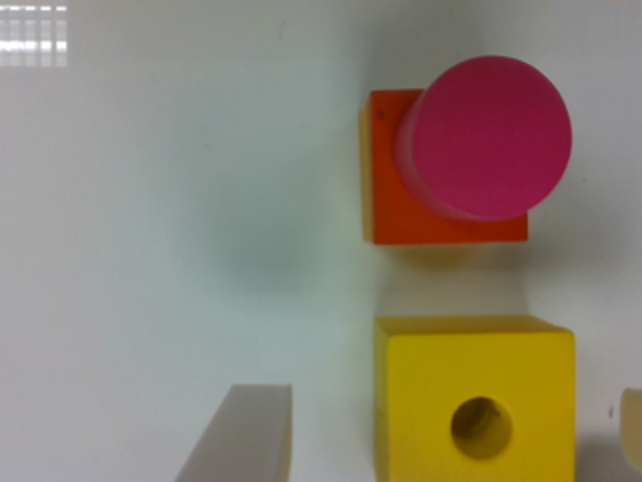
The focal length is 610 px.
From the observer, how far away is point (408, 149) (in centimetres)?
13.8

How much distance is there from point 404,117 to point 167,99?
7.5 cm

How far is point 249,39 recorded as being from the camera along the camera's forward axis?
18.5 centimetres

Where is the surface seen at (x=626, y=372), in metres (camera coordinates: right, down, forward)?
(0.095, 0.041, 0.193)

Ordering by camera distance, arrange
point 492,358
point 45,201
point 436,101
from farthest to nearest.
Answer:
point 45,201 > point 492,358 > point 436,101

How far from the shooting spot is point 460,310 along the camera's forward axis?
7.51 inches

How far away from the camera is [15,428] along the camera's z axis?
18.8cm

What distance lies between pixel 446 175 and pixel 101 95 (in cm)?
10.9

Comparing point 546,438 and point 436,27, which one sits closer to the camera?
point 546,438

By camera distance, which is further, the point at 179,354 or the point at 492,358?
the point at 179,354

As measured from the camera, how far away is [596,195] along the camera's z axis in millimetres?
190

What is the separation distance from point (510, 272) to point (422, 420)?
0.186ft

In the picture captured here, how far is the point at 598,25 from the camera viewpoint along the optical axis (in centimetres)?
18.7

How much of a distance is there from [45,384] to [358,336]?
0.10m

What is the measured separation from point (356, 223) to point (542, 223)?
5.7 cm

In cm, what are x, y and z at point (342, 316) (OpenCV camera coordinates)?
(0.6, 2.4, 19.0)

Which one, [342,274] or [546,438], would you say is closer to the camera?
[546,438]

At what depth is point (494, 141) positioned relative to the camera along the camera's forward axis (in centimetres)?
13.4

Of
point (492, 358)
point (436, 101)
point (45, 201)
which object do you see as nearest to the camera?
point (436, 101)

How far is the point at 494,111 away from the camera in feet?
0.44

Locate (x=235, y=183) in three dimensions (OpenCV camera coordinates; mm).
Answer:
(-27, -17, 187)

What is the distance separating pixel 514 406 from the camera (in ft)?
0.53

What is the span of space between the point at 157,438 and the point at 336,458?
5.5 centimetres
